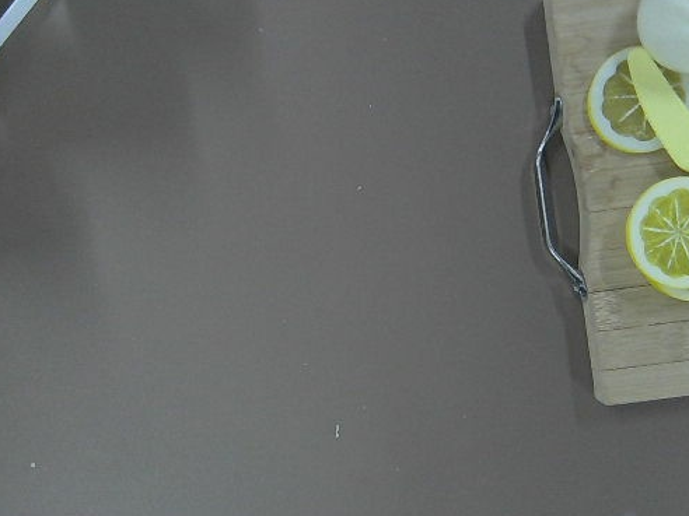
### Tell me the distance from the viewpoint to the spot at (45, 297). [cm] Roughly is fine.
39

### Need depth of the cutting board seen at (681, 354) from the camera. [cm] Roughly is fine.
36

### What's the depth to the spot at (520, 487)? [cm] Roughly is fine.
38

### I'd like the distance from the camera to the spot at (370, 25). [cm] Roughly is fine.
39

### What is the depth value of the spot at (76, 221)? [cm] Roughly is fine.
39

### Can you tell how far the spot at (405, 213) is from the camera? [cm] Roughly is fine.
38

### How far away from the viewer does the spot at (391, 150) sit? [cm] Roughly is fine.
39

